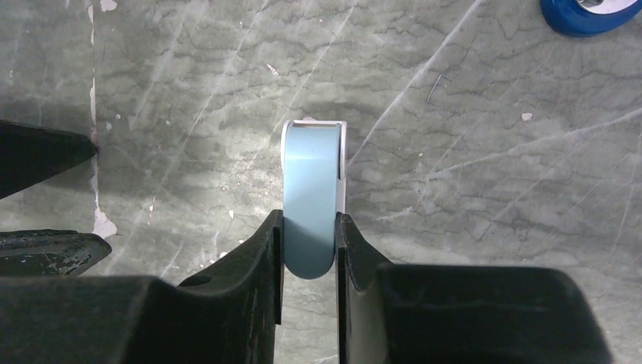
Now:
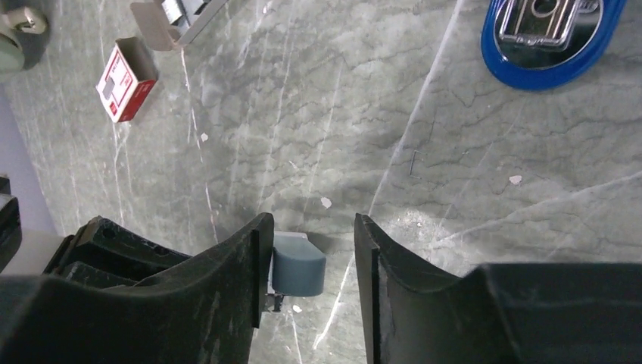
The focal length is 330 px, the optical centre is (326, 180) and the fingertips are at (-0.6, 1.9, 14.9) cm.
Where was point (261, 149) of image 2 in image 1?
[223, 41]
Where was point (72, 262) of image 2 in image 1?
out of view
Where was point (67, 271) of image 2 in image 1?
out of view
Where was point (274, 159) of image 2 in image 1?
[242, 59]
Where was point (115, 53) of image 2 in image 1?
out of view
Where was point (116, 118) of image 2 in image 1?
out of view
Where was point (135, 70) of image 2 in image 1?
out of view
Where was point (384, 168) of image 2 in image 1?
[399, 90]
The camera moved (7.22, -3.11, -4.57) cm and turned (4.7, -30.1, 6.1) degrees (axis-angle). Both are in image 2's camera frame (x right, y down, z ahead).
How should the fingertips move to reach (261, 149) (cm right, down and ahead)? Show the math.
Same point in image 1: (223, 41)
Lens distortion: small
Corrected for the turn = (223, 41) rotated by (-4.7, 30.1, -6.1) degrees = (389, 78)
Shift in x = 389 - 261 = 128 px
Pixels from centre = 389 - 326 = 63 px
Depth = (focal length * move right - pixels from centre * move ahead) / shift = (330 * 7.22 - 63 * (-4.57)) / 128 = (2382.6 - (-287.91)) / 128 = 2670.51 / 128 = 20.9 cm
Right of the camera = (x - centre x) * depth / focal length = (261 - 326) * 20.9 / 330 = -4.1 cm
Down from the camera = (y - centre y) * depth / focal length = (149 - 180) * 20.9 / 330 = -2.0 cm
From the fingertips = (right, down, depth) - fingertips = (-4.1, -2.0, 20.9) - (-0.6, 1.9, 14.9) = (-3.5, -3.9, 6.0) cm
Would closing now pinch that exact spot? no
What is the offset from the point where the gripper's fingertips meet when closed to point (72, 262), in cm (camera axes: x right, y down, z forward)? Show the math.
Same point in image 1: out of view, so can't triangulate
Estimated depth ~ 18.7 cm
Right of the camera ~ -14.7 cm
Down from the camera ~ 4.7 cm
From the fingertips = (right, down, depth) - fingertips = (-14.7, 4.7, 18.7) - (-0.6, 1.9, 14.9) = (-14.1, 2.8, 3.8) cm
Would closing now pinch that exact spot? no
